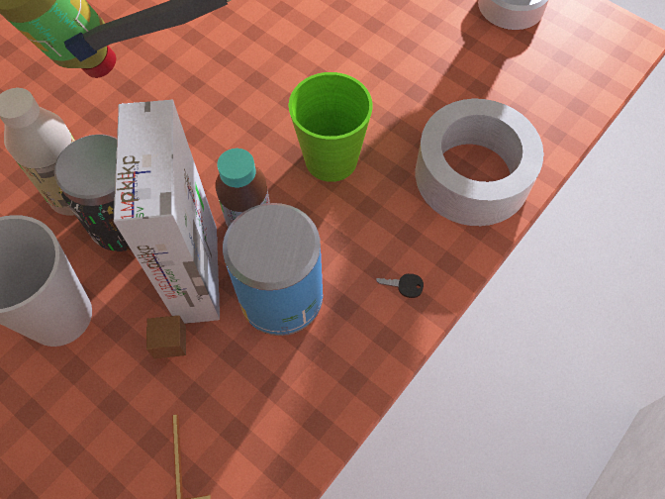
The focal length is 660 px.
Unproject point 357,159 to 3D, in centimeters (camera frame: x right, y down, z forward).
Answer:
(2.5, -8.7, 64.6)

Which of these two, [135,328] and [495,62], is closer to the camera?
[135,328]

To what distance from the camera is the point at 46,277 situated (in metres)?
0.583

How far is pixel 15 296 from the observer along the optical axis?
0.569 meters

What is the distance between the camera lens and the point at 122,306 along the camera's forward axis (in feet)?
1.959

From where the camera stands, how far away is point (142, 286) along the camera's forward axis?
606 mm

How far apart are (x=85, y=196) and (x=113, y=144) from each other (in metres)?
0.053

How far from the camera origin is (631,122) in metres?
1.790

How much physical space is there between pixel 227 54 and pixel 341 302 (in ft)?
1.037

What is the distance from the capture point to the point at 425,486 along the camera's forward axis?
137.5cm

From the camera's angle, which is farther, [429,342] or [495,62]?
[495,62]

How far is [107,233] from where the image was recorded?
58.3 centimetres

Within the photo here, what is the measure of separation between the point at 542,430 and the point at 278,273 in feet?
3.680

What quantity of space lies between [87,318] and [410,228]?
0.302m

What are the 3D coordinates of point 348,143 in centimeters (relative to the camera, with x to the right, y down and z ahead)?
(1.5, -9.4, 58.7)

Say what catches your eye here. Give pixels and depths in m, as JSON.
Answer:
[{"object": "cup", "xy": [15, 274], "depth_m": 0.560}, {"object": "bottle", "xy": [57, 29], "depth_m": 0.498}, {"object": "box", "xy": [165, 210], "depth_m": 0.423}, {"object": "key", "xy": [406, 284], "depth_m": 0.601}]

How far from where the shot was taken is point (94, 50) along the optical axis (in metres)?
0.519

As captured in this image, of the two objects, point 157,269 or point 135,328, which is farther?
point 135,328
